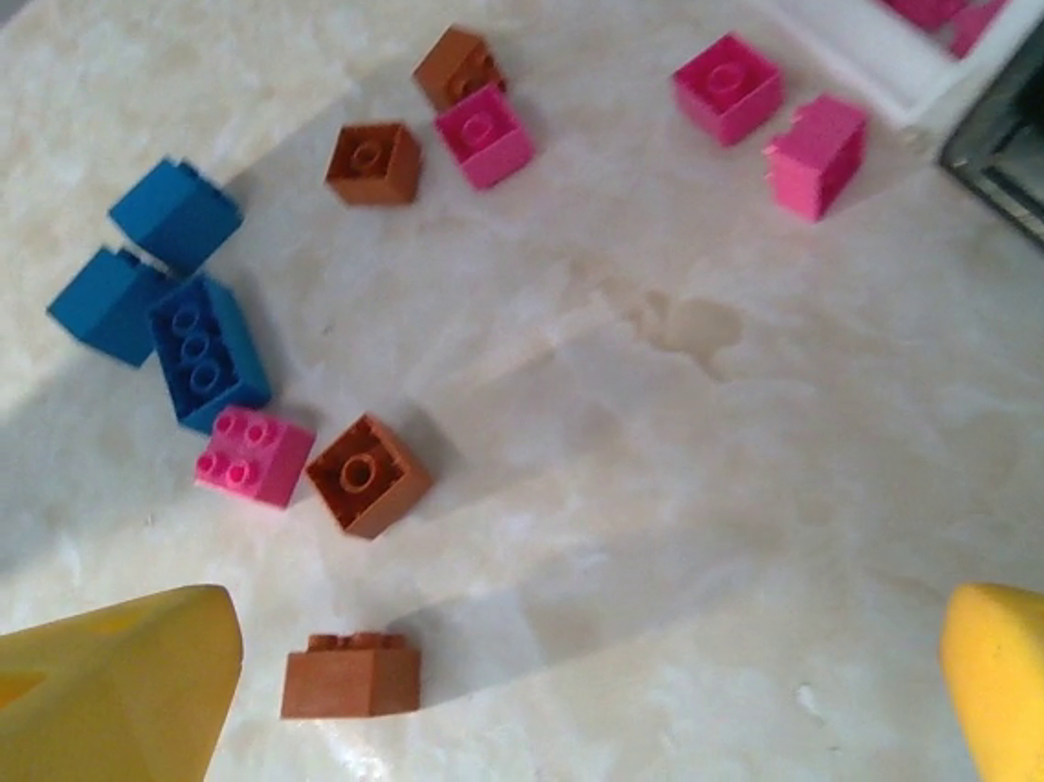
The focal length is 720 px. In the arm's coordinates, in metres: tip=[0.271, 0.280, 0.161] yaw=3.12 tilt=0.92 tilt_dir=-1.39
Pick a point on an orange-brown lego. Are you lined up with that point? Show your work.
Orange-brown lego: pixel (369, 478)
Where the gripper would land if it went straight down: (714, 658)
Offset right in the picture ≈ -0.120 m
Offset up in the picture ≈ 0.063 m
Picture right, in the arm's axes = (cos(yaw), sin(yaw)) = (cos(3.12), sin(3.12)) = (-1.000, 0.022)
Picture up, in the arm's axes = (-sin(yaw), cos(yaw)) = (-0.022, -1.000)
Move = offset right × picture right + offset up × picture up = -0.120 × (-1.000, 0.022) + 0.063 × (-0.022, -1.000) = (0.119, -0.066) m
Goal = tip + move = (0.271, 0.280) + (0.119, -0.066) = (0.390, 0.214) m
Distance to move = √(0.119² + (-0.066)²) = 0.136 m
Lined up (within 0.02 m)? 0.136 ≥ 0.02, so no
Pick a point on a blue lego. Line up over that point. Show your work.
Blue lego: pixel (173, 213)
Where the gripper would land if it went straight down: (714, 658)
Offset right in the picture ≈ -0.220 m
Offset up in the picture ≈ 0.184 m
Picture right, in the arm's axes = (cos(yaw), sin(yaw)) = (cos(3.12), sin(3.12)) = (-1.000, 0.022)
Picture up, in the arm's axes = (-sin(yaw), cos(yaw)) = (-0.022, -1.000)
Move = offset right × picture right + offset up × picture up = -0.220 × (-1.000, 0.022) + 0.184 × (-0.022, -1.000) = (0.216, -0.189) m
Goal = tip + move = (0.271, 0.280) + (0.216, -0.189) = (0.487, 0.091) m
Distance to move = √(0.216² + (-0.189)²) = 0.287 m
Lined up before moving (within 0.02 m)? 0.287 ≥ 0.02, so no
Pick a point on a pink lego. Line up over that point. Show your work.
Pink lego: pixel (727, 89)
Where the gripper would land if it went straight down: (714, 658)
Offset right in the picture ≈ 0.024 m
Offset up in the picture ≈ 0.211 m
Picture right, in the arm's axes = (cos(yaw), sin(yaw)) = (cos(3.12), sin(3.12)) = (-1.000, 0.022)
Picture up, in the arm's axes = (-sin(yaw), cos(yaw)) = (-0.022, -1.000)
Move = offset right × picture right + offset up × picture up = 0.024 × (-1.000, 0.022) + 0.211 × (-0.022, -1.000) = (-0.029, -0.210) m
Goal = tip + move = (0.271, 0.280) + (-0.029, -0.210) = (0.242, 0.070) m
Distance to move = √((-0.029)² + (-0.210)²) = 0.212 m
Lined up before moving (within 0.02 m)? 0.212 ≥ 0.02, so no
